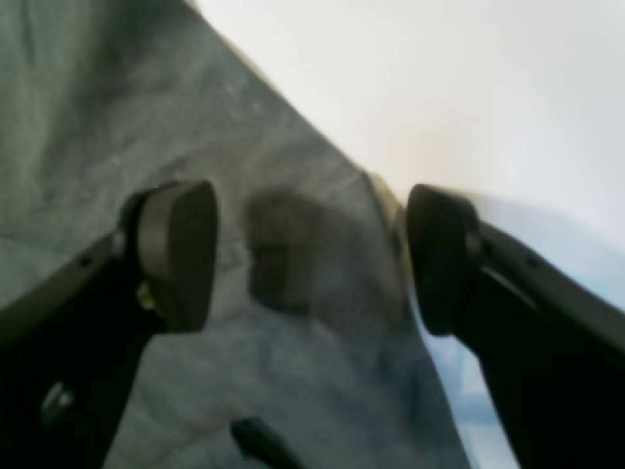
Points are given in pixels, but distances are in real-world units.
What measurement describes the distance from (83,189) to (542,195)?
0.173m

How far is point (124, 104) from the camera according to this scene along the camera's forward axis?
0.119 meters

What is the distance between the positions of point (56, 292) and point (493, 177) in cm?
14.3

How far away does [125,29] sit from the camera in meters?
0.114

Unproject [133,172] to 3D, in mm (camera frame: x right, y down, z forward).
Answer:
(-64, -22, 126)

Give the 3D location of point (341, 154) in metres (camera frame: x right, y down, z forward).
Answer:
(0.010, -0.029, 0.130)

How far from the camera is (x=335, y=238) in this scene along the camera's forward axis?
0.411 feet

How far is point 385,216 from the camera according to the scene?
123mm

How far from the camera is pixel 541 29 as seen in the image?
0.399 feet

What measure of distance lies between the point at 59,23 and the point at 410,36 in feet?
0.387

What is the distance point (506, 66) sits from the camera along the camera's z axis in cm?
12.6

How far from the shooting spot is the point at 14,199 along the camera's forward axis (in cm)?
13.1

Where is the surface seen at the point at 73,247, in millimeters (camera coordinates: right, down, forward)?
(-94, 5, 137)

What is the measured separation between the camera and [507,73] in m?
0.127

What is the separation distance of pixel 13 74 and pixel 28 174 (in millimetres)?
34

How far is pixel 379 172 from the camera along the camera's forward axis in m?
0.135
